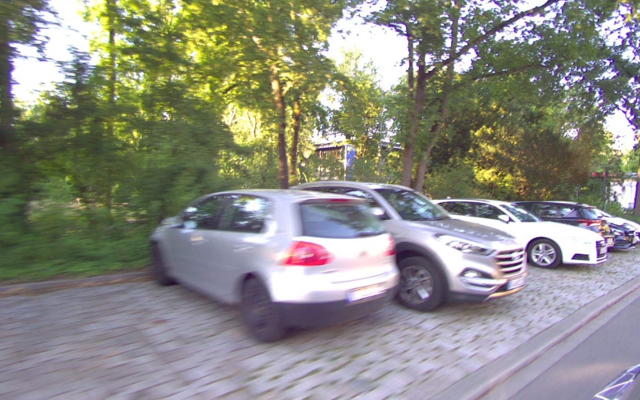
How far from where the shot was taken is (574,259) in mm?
8616

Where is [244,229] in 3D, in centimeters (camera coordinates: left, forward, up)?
(81, 409, -31)

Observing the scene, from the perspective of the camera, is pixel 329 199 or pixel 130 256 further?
pixel 130 256

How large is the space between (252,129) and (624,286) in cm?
3596

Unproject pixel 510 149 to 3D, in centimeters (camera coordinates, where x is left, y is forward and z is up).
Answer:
(-1105, 2322, 285)

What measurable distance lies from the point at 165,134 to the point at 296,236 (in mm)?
5431

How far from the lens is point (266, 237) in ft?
12.5

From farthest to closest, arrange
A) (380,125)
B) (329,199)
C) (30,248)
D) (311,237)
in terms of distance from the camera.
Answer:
(380,125), (30,248), (329,199), (311,237)

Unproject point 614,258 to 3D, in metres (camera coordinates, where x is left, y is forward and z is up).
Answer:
(-7.69, 10.56, -1.48)

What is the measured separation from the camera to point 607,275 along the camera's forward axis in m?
8.18

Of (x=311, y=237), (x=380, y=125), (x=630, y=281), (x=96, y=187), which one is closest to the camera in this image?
(x=311, y=237)

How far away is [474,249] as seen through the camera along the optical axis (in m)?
4.78

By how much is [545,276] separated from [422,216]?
379 centimetres

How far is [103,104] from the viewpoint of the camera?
8737 millimetres

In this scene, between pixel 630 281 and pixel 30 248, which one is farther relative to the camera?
pixel 630 281

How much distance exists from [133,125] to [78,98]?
115 centimetres

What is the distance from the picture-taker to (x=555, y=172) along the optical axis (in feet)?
72.5

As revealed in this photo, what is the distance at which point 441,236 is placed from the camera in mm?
4898

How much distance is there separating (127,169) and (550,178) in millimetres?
18386

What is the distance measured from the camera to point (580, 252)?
8573 millimetres

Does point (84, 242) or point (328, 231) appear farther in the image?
point (84, 242)

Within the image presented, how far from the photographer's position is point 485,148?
1966 cm

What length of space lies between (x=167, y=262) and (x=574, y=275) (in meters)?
7.81
